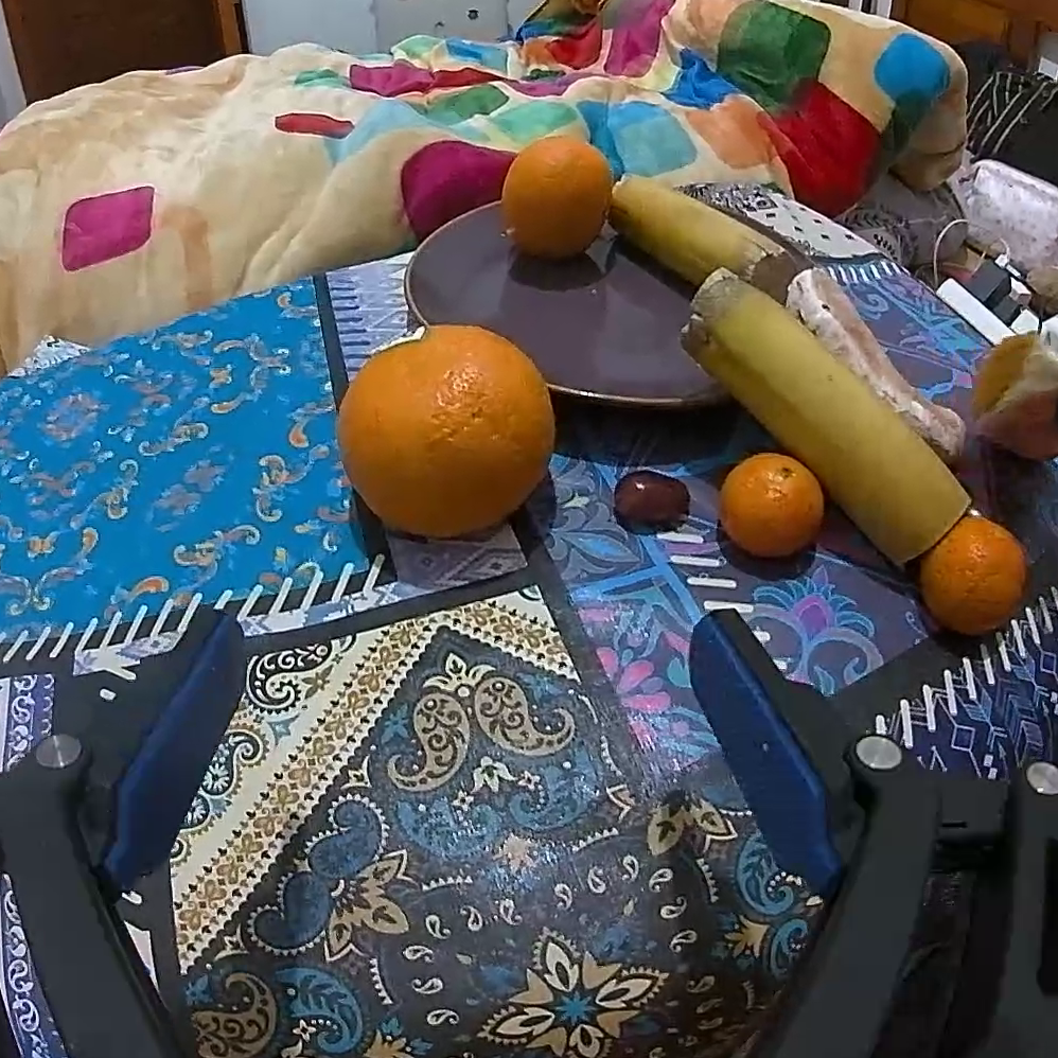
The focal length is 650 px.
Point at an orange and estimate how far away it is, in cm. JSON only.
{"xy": [446, 423], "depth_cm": 17.6}
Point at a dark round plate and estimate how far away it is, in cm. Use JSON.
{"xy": [600, 317], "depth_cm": 28.1}
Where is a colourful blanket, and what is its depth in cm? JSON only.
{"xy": [140, 198], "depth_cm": 49.6}
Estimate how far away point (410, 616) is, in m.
0.185
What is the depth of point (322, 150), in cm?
54.9
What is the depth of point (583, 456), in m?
0.227
